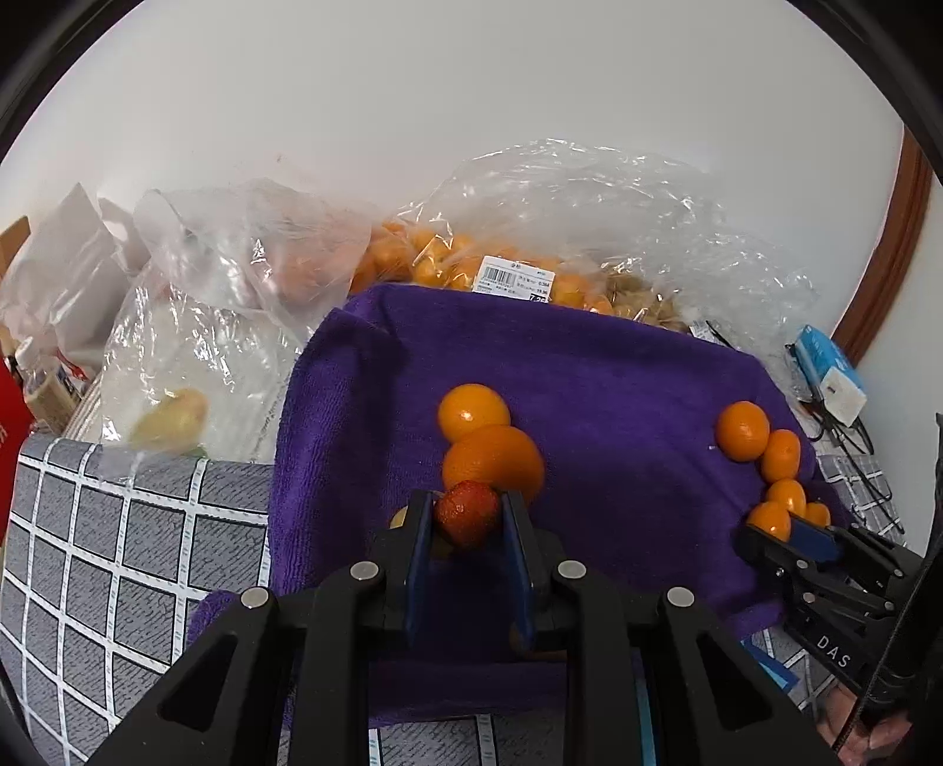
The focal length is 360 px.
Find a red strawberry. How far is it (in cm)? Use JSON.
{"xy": [466, 511], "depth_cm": 10.7}
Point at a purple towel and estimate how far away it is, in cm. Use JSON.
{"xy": [620, 402], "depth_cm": 22.0}
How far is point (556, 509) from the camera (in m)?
0.161
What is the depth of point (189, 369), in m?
0.168
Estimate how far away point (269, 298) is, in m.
0.191
